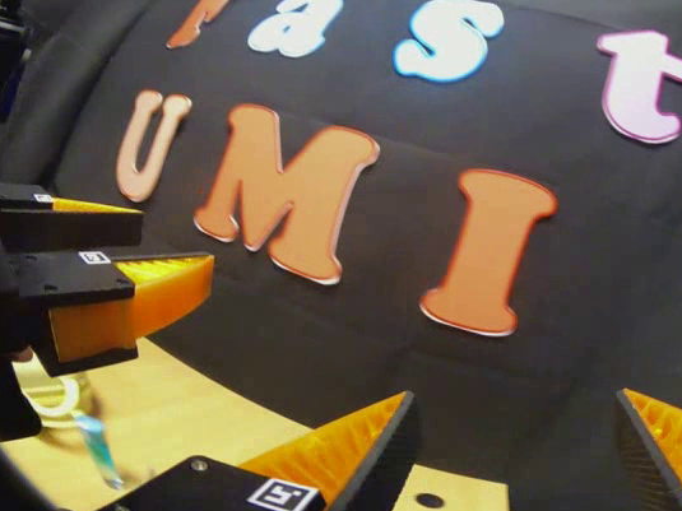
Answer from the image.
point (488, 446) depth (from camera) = 26 in
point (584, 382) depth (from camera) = 22 in
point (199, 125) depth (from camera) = 34 in
